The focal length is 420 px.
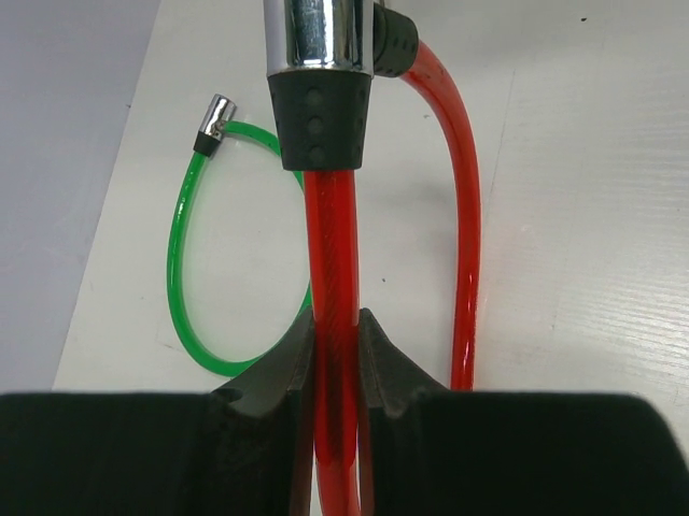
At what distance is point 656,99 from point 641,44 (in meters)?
0.035

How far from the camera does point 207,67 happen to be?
0.446 metres

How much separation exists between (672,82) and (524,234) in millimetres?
108

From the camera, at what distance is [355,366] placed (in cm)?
11.5

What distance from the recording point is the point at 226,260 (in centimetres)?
37.2

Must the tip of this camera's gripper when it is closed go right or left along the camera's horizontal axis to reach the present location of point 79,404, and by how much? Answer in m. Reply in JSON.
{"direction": "left", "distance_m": 0.018}

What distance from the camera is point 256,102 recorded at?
1.286 ft

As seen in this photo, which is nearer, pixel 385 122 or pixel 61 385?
pixel 385 122

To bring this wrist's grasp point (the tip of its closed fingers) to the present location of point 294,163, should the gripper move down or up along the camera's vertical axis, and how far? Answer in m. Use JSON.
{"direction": "up", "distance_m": 0.041}

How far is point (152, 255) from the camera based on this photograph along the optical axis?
431 mm

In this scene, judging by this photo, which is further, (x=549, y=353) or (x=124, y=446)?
(x=549, y=353)

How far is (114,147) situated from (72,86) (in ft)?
0.248

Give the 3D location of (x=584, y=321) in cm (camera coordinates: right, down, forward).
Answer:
(12.6, 3.1, 22.0)

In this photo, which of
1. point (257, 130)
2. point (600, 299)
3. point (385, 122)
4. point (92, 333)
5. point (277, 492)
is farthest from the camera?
point (92, 333)

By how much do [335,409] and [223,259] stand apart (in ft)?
0.930

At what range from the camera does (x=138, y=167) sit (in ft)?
1.569

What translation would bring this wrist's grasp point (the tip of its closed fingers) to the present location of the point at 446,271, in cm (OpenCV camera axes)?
(6.6, -1.4, 11.6)

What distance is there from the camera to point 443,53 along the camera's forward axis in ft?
0.974

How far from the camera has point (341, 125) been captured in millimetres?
91

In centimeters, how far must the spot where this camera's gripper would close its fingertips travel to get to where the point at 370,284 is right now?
14.3

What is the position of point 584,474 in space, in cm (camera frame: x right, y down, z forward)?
(1.8, 1.6, 3.1)

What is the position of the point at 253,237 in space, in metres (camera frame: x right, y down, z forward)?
(-0.081, -0.023, 0.360)

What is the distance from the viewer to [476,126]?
27.3cm

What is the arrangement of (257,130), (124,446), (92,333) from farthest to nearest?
1. (92,333)
2. (257,130)
3. (124,446)

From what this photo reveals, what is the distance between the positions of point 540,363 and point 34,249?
505 millimetres

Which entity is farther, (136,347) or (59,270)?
(59,270)

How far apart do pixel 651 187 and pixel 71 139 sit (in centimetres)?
54.4
